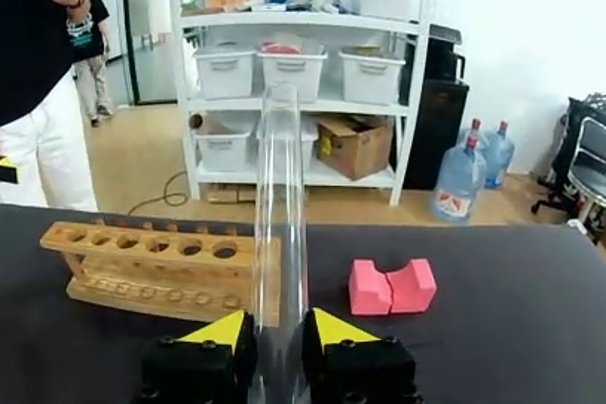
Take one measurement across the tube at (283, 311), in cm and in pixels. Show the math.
Physical size: about 1.8 cm
Edges: (254, 311), (305, 311)
Size in pixels = 305 - 254 = 51 px
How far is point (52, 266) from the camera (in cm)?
31.5
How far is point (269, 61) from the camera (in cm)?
126.5
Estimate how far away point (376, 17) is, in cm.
119.7
